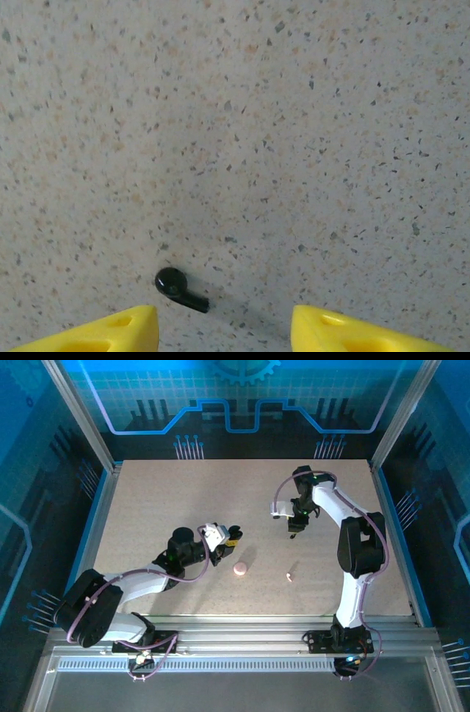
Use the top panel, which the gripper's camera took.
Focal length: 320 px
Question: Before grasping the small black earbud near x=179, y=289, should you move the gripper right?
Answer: no

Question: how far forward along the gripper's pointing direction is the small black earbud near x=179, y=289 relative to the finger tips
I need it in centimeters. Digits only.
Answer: 4.7

